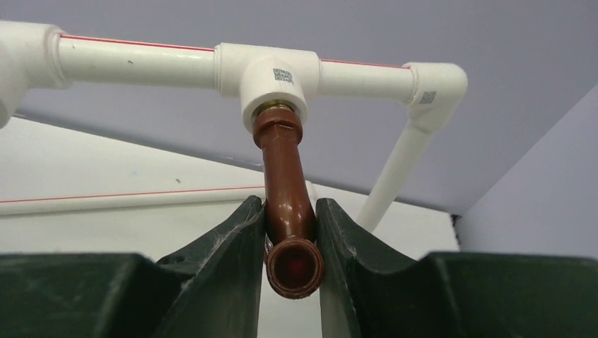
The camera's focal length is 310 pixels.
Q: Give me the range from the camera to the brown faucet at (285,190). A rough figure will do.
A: 14 cm
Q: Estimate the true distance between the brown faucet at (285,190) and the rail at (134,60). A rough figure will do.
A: 11 cm
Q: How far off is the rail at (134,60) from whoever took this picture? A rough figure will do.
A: 17 cm
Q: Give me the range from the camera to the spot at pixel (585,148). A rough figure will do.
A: 44 cm
